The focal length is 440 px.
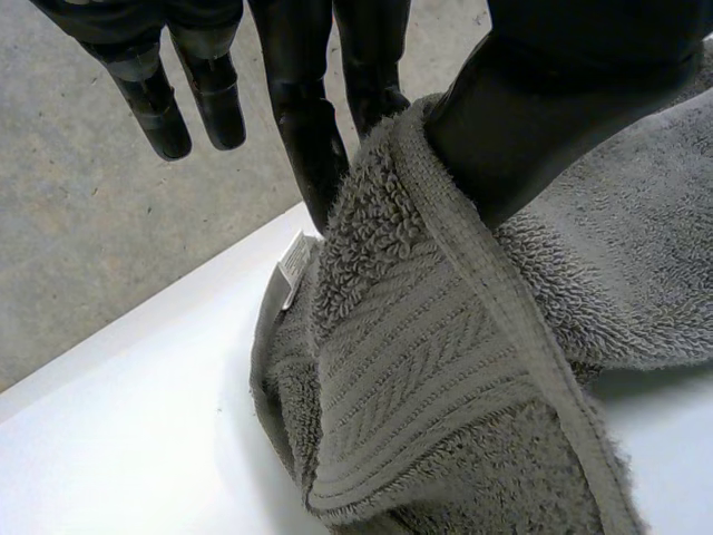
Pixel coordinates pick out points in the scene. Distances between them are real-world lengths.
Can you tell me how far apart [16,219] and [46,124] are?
11.8 centimetres

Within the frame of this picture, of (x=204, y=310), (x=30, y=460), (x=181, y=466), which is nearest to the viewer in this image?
(x=181, y=466)

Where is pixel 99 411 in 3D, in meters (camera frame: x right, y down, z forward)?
(-0.218, 0.119, 0.367)

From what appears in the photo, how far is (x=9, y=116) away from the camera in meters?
0.495

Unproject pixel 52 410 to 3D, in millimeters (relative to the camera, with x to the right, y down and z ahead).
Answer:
(-291, 133, 414)

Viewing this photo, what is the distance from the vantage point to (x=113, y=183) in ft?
1.817

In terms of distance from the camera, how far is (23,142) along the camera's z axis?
50.5 cm

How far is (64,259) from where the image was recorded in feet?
1.793

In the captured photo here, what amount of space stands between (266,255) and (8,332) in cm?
33.9

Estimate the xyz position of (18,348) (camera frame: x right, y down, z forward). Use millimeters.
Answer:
(-427, 97, 545)

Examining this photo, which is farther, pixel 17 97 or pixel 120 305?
pixel 120 305

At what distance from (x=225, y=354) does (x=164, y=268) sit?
30.4cm

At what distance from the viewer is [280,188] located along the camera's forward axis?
2.141ft

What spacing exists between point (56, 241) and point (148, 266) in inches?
4.33

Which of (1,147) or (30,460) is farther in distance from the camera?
(1,147)

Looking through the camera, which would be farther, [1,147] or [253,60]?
[253,60]

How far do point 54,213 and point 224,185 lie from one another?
0.209 metres

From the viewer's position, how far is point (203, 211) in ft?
2.001

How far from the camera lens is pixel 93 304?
0.572 metres

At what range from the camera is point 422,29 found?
0.705 meters

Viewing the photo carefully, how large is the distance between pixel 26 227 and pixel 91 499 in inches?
15.70

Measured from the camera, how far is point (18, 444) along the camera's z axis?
1.258 ft

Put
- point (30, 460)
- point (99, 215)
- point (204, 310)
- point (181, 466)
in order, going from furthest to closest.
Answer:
point (99, 215)
point (204, 310)
point (30, 460)
point (181, 466)
